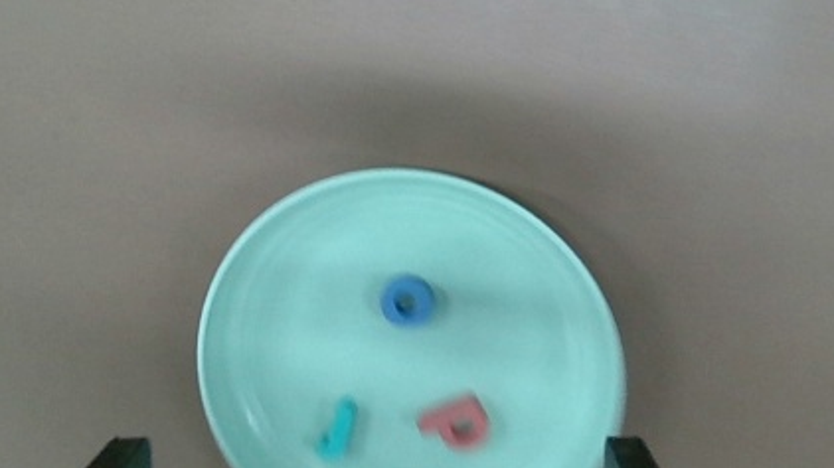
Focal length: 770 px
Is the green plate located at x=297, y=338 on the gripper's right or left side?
left
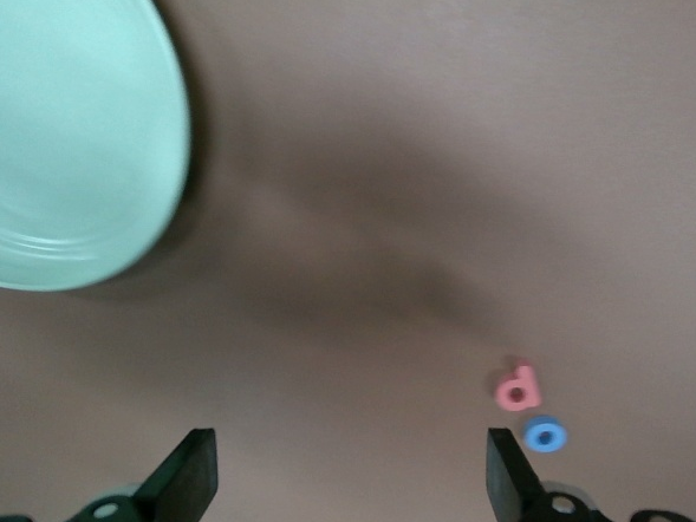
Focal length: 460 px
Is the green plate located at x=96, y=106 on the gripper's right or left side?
left
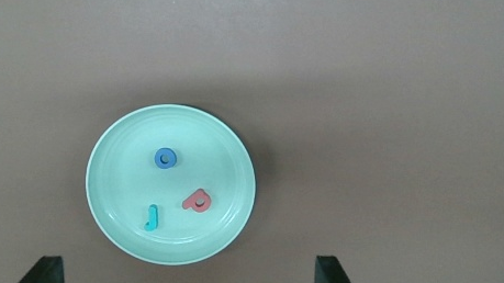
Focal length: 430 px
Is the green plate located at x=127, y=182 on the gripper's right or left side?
left
